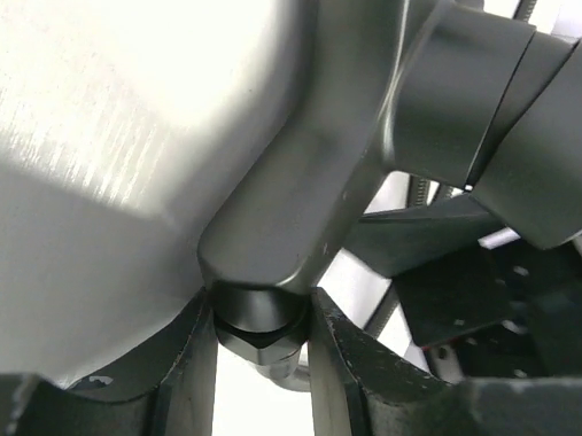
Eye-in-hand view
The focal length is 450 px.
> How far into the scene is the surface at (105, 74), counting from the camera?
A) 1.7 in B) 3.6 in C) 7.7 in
B
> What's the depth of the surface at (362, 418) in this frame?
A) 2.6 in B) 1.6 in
A
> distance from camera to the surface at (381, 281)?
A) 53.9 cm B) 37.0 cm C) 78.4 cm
B
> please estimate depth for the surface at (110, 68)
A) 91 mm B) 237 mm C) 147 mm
A
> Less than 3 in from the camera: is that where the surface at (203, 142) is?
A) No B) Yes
A
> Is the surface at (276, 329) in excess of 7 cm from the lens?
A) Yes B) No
A
